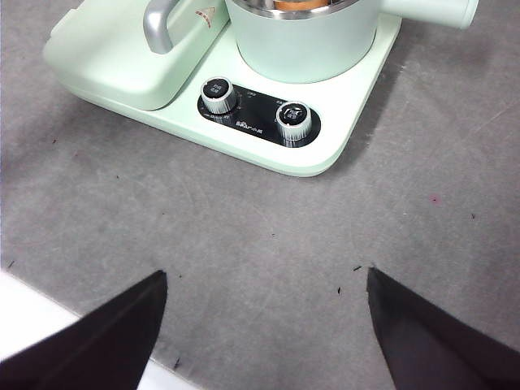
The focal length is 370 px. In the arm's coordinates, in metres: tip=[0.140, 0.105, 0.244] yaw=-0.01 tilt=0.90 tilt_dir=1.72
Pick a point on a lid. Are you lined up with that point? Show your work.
Lid: at (98, 52)
Where the gripper would land, going straight down: (315, 354)
Error right in the image ≈ -0.205 m
Error up in the image ≈ 0.287 m
Image right, in the arm's axes = (cos(yaw), sin(yaw)) = (cos(-0.01), sin(-0.01)) = (1.000, -0.010)
Image up, in the arm's axes = (-sin(yaw), cos(yaw)) = (0.010, 1.000)
Move = error right × image right + error up × image up = -0.205 × (1.000, -0.010) + 0.287 × (0.010, 1.000) = (-0.202, 0.289) m
Target = tip + move = (0.140, 0.105) + (-0.202, 0.289) = (-0.062, 0.394) m
Distance to move = √((-0.202)² + 0.289²) = 0.353 m
Lined up (within 0.02 m)? 0.353 ≥ 0.02, so no
